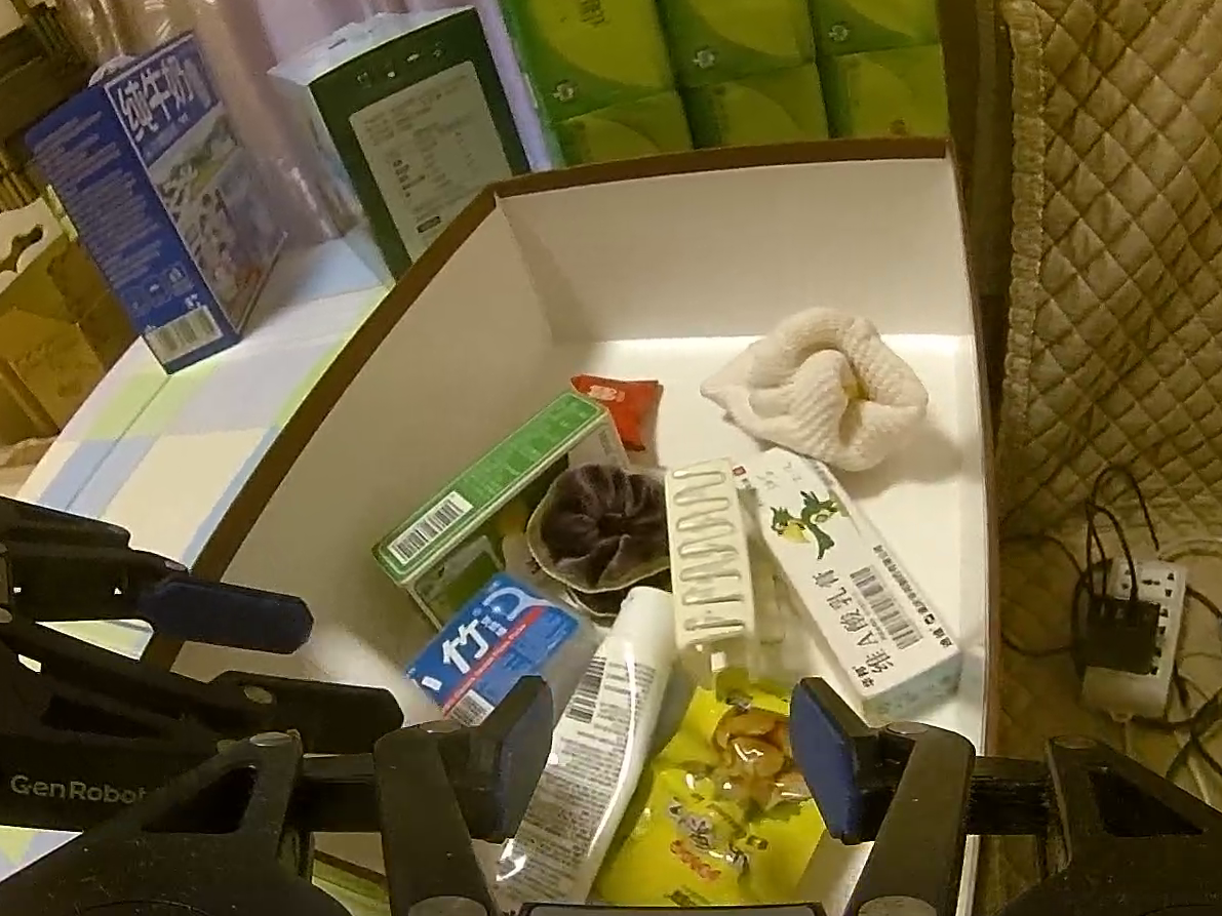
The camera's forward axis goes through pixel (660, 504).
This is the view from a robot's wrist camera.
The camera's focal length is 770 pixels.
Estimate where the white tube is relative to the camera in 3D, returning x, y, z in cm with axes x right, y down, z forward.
(-2.5, 8.0, 26.9)
